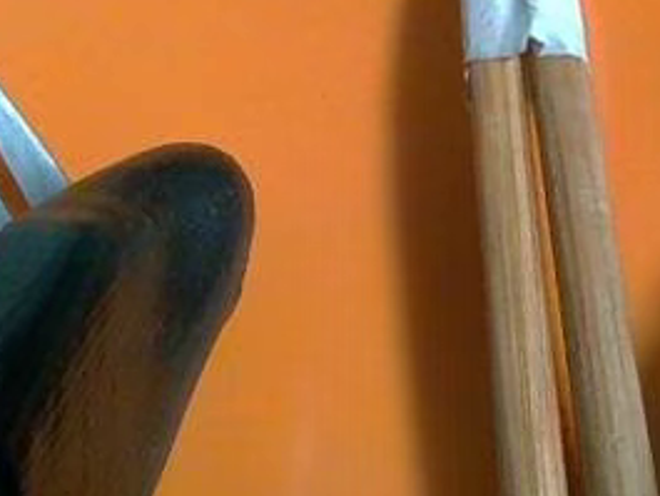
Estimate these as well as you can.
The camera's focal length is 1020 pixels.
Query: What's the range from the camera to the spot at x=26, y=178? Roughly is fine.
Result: ~13 cm
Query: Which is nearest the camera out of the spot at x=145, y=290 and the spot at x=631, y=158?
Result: the spot at x=145, y=290
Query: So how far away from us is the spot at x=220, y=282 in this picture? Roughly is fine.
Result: ~10 cm
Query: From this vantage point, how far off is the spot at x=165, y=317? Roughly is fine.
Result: ~9 cm
